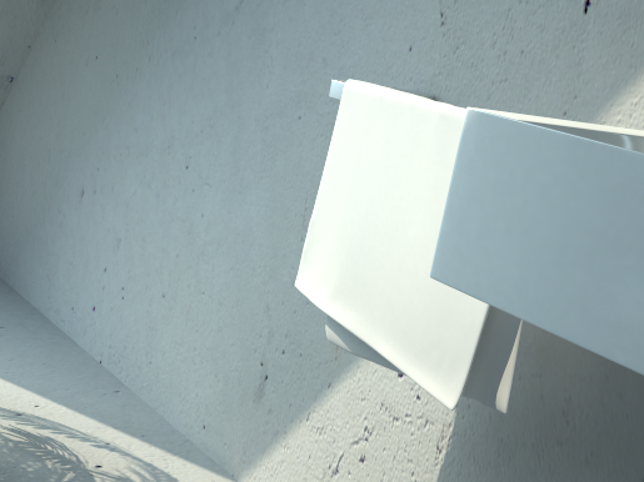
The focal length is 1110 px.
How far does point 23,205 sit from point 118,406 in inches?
35.9

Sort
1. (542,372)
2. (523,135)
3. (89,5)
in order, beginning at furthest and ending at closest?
(89,5) > (542,372) > (523,135)

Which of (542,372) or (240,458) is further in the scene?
(240,458)

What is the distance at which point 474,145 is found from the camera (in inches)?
49.6

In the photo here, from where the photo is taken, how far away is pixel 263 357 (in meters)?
2.25

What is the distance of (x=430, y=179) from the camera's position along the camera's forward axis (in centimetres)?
159

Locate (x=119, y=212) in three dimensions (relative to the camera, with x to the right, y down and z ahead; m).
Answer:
(-0.50, -0.07, 2.74)

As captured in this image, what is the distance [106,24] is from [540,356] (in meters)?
1.61

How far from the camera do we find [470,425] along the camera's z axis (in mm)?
1806

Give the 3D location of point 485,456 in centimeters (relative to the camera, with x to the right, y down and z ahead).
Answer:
(25, 33, 178)

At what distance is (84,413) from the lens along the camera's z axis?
2464 millimetres

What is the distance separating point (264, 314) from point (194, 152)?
1.46 ft

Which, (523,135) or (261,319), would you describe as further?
(261,319)

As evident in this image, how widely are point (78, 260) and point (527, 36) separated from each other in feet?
5.14

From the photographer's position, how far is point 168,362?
2.53m

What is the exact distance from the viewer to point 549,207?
118 cm

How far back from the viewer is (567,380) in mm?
1660

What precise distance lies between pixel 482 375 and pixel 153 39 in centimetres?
142

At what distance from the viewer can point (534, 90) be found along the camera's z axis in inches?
67.5

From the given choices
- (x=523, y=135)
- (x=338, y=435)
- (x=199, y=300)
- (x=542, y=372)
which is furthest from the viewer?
(x=199, y=300)

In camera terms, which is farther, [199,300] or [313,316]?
[199,300]

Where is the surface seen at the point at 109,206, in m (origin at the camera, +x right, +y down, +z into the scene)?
(-0.54, -0.09, 2.78)

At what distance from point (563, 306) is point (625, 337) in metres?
0.08
